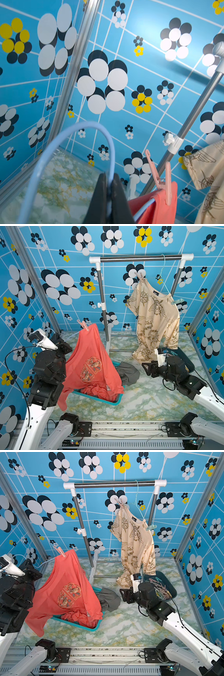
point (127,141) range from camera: 66 cm
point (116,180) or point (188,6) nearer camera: point (116,180)
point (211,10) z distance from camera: 46 cm
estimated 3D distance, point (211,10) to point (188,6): 8 cm
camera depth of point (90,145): 71 cm
